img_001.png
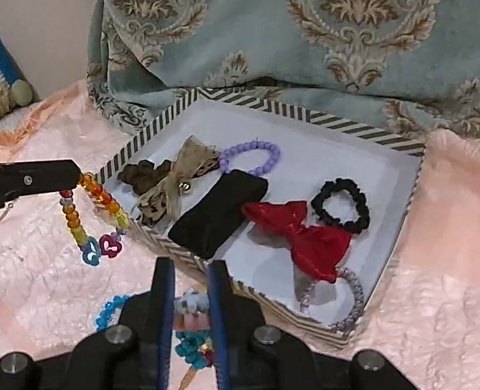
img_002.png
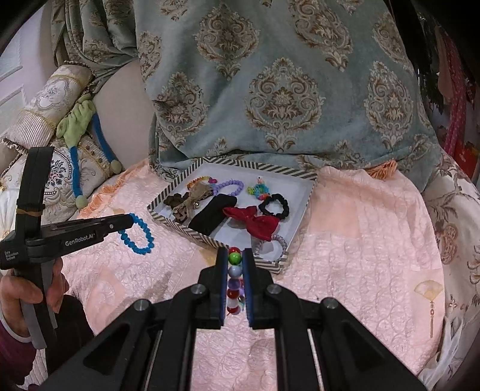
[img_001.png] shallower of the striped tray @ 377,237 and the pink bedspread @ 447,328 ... The pink bedspread
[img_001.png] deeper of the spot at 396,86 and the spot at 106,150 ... The spot at 106,150
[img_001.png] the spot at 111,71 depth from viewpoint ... 21.0 inches
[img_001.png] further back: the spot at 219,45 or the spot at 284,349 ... The spot at 219,45
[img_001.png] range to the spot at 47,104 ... 24.9 inches
